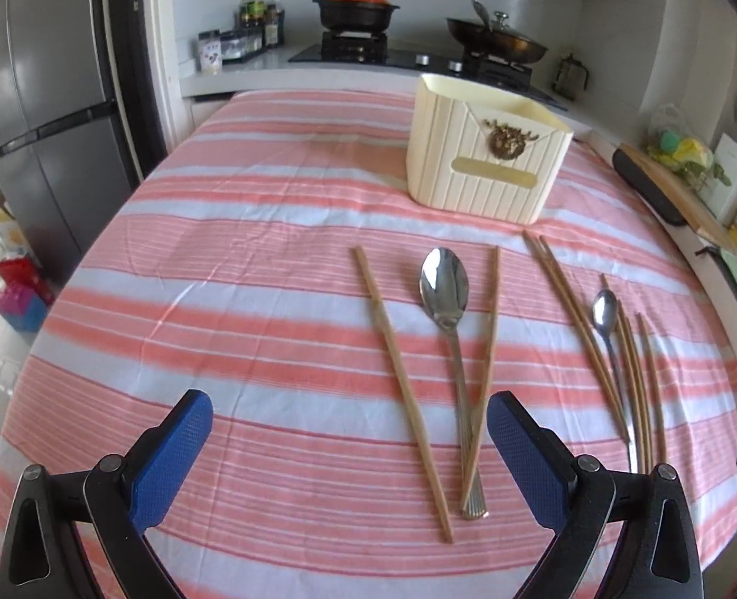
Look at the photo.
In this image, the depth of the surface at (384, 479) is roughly 167 mm.
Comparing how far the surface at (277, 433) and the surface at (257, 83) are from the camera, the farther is the surface at (257, 83).
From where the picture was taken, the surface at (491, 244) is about 305 mm away.
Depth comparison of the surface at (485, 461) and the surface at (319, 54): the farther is the surface at (319, 54).
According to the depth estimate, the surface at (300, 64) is 606 mm from the camera.
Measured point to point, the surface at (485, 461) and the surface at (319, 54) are 943 mm apart.
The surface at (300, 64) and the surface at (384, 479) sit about 803 mm from each other.
